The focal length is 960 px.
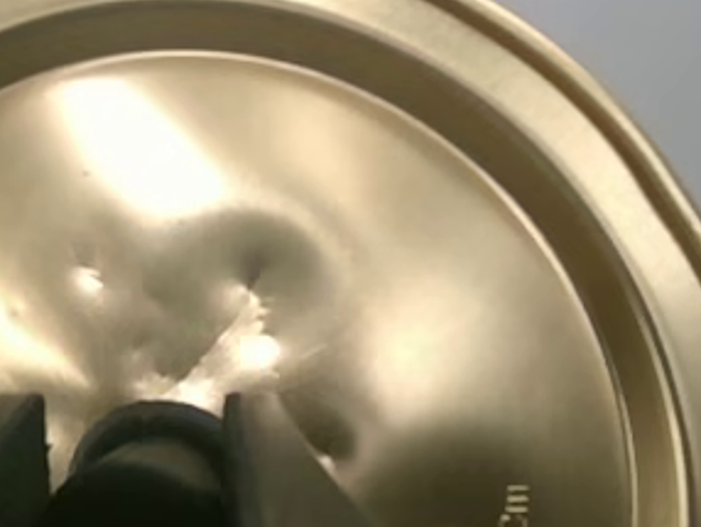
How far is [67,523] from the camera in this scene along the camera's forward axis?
10.3 cm

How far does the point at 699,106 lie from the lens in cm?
43.9

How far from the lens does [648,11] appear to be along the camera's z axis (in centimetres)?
42.0

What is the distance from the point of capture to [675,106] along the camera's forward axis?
435mm

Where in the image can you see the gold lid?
[417,248]
